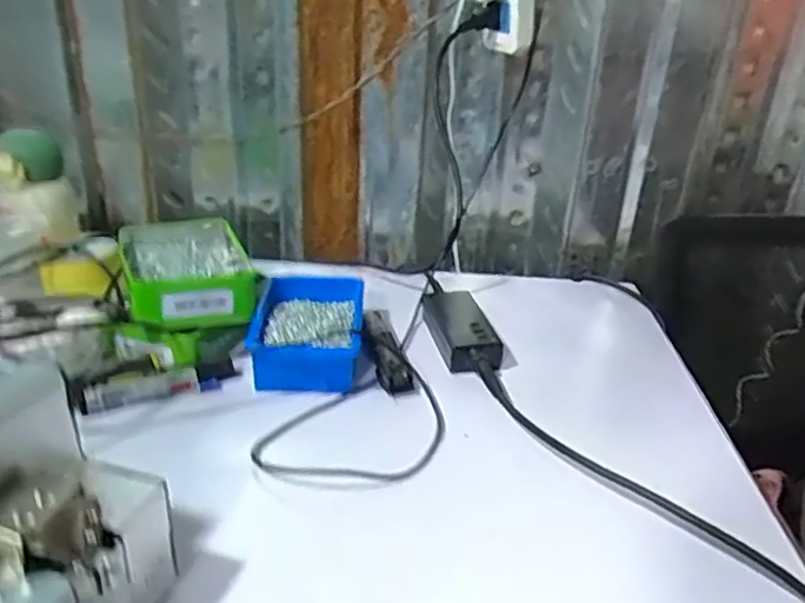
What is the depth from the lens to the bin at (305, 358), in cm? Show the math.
Edges: (243, 342), (362, 341)
True size across the view ≈ 11.2 cm
Size in the image = √((362 − 243)² + (342 − 341)²) = 119 px
Focal length ≈ 700 px
Depth = focal length × true size / size in the image = 700 × 11.2 / 119 = 65.9 cm
